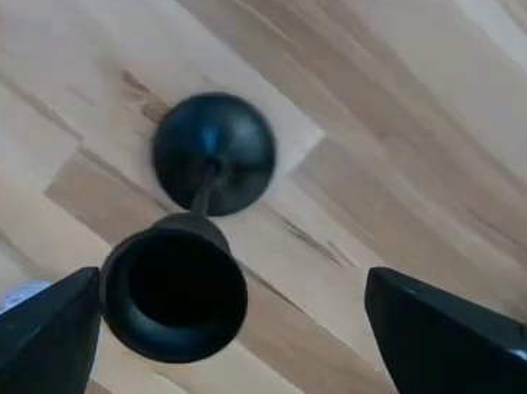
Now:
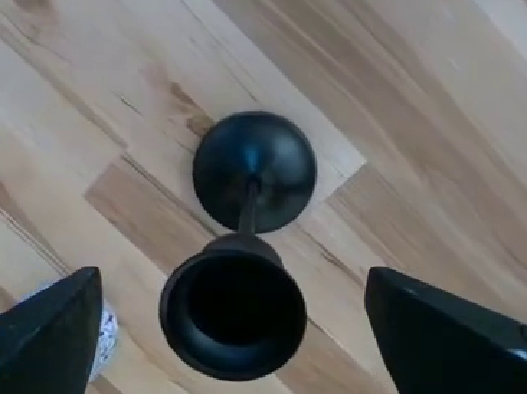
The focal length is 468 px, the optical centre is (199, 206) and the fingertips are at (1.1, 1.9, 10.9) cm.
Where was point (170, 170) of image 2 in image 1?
[130, 159]
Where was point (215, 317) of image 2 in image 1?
[157, 299]
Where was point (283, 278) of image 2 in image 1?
[220, 254]
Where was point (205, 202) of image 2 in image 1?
[168, 189]
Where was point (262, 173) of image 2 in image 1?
[220, 154]
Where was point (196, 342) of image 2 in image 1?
[139, 327]
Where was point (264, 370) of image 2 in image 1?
[210, 350]
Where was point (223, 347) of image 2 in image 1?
[168, 330]
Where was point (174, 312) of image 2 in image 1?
[114, 297]
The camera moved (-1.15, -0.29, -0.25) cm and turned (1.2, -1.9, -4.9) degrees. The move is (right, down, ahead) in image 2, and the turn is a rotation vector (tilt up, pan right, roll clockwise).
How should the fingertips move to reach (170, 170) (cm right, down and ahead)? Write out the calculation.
Match in image 1: (130, 159)
Lens distortion: small
Without the rotation = (130, 159) rotated by (-1.2, 1.9, 4.9) degrees = (150, 164)
Shift in x = 150 - 170 = -20 px
Pixels from centre = 150 - 199 = -49 px
Depth = (focal length · move right - pixels from centre · move ahead) / shift = (468 · (-1.15) - (-49) · (-0.25)) / (-20) = (-538.2 - 12.25) / (-20) = -550.45 / (-20) = 27.5 cm
Right of the camera = (x - centre x) · depth / focal length = (170 - 199) · 27.5 / 468 = -1.7 cm
Down from the camera = (y - centre y) · depth / focal length = (170 - 206) · 27.5 / 468 = -2.1 cm
Offset = (right, down, depth) - fingertips = (-1.7, -2.1, 27.5) - (1.1, 1.9, 10.9) = (-2.8, -4.0, 16.6) cm
Between the fingers? no
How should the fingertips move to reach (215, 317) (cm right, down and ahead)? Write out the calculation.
Match in image 1: (157, 299)
Lens distortion: small
Without the rotation = (157, 299) rotated by (-1.2, 1.9, 4.9) degrees = (164, 306)
Shift in x = 164 - 215 = -51 px
Pixels from centre = 164 - 199 = -35 px
Depth = (focal length · move right - pixels from centre · move ahead) / shift = (468 · (-1.15) - (-35) · (-0.25)) / (-51) = (-538.2 - 8.75) / (-51) = -546.95 / (-51) = 10.7 cm
Right of the camera = (x - centre x) · depth / focal length = (215 - 199) · 10.7 / 468 = 0.4 cm
Down from the camera = (y - centre y) · depth / focal length = (317 - 206) · 10.7 / 468 = 2.5 cm
Offset = (right, down, depth) - fingertips = (0.4, 2.5, 10.7) - (1.1, 1.9, 10.9) = (-0.7, 0.6, -0.2) cm
Between the fingers? yes
